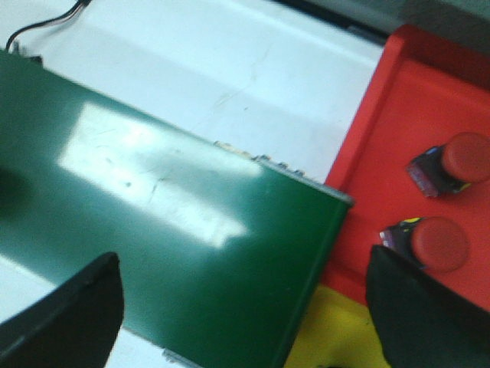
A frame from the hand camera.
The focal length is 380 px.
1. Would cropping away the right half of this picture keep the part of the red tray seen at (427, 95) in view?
No.
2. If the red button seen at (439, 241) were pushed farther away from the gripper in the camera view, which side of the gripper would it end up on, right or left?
Right.
